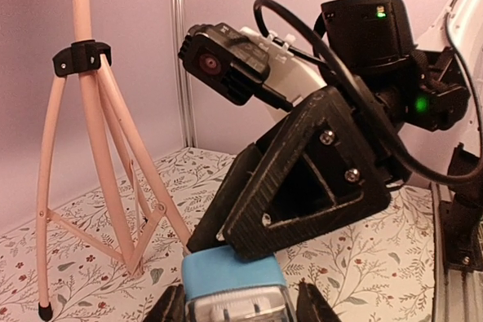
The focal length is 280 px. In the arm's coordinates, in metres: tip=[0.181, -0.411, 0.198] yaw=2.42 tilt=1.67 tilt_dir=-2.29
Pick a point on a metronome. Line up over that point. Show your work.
Metronome: at (230, 287)
Where the gripper would land: (241, 298)
Error right in the picture ≈ -0.004 m
Error up in the picture ≈ -0.003 m
Picture right, in the arm's axes = (cos(yaw), sin(yaw)) = (cos(2.42), sin(2.42)) = (-0.751, 0.661)
Picture up, in the arm's axes = (-sin(yaw), cos(yaw)) = (-0.661, -0.751)
Move = error right · picture right + error up · picture up = -0.004 · (-0.751, 0.661) + (-0.003) · (-0.661, -0.751) = (0.005, 0.000) m
Goal = tip + move = (0.181, -0.411) + (0.005, 0.000) = (0.186, -0.411) m
Distance to move = √(0.005² + 0.000²) = 0.005 m
Lined up before the move (within 0.02 m)? 0.005 < 0.02, so yes
